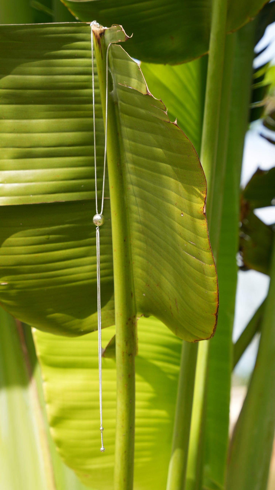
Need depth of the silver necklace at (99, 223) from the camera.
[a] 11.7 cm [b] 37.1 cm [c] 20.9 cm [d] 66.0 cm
b
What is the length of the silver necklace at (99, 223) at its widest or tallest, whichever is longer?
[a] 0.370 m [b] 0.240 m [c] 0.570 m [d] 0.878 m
a
